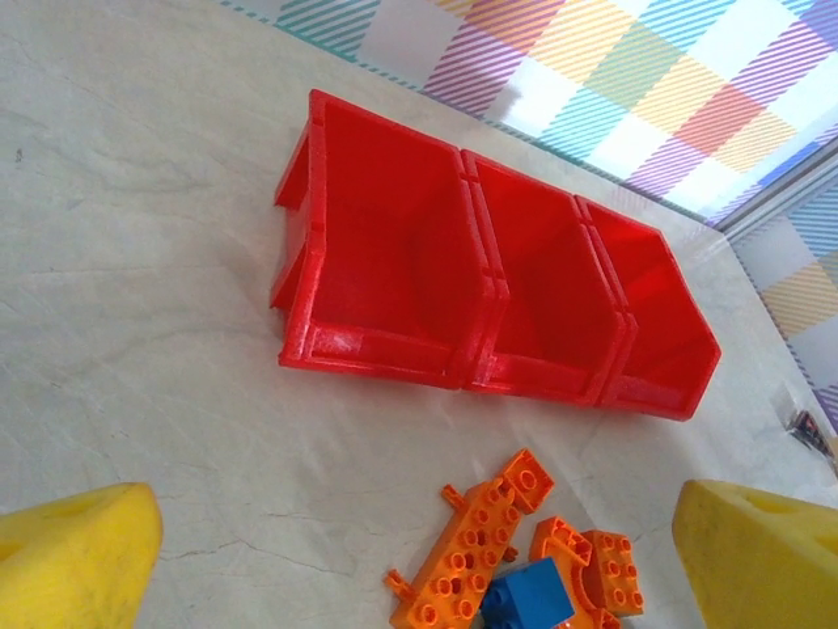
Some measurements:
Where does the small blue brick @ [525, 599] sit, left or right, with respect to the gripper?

right

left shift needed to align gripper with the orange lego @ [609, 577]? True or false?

false

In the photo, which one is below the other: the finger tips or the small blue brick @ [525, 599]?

the small blue brick @ [525, 599]

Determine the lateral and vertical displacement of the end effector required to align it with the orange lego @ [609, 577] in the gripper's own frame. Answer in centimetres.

12.4 right, then 21.6 down

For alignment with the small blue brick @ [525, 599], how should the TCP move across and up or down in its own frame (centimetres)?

6.0 right, then 18.1 down

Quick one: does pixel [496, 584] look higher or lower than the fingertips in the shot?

lower

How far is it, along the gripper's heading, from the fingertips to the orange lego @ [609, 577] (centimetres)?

14.8

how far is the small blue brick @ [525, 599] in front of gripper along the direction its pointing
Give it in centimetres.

10.9

